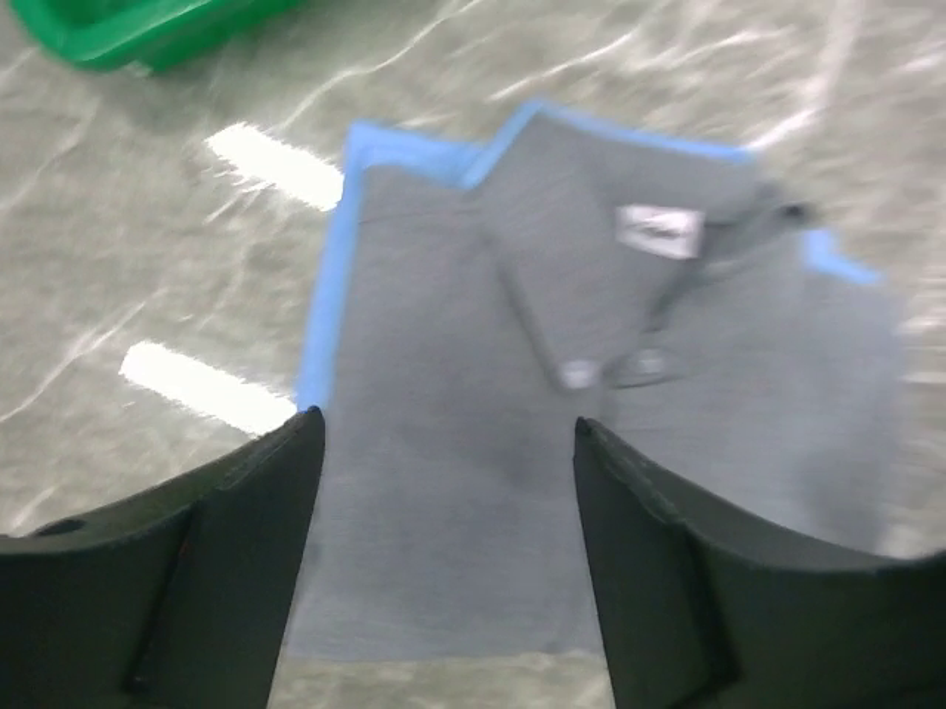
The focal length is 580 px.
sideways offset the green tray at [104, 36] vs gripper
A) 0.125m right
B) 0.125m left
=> B
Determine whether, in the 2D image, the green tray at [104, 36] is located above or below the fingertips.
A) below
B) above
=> B
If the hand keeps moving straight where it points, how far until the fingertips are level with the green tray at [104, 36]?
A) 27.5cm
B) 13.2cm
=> B
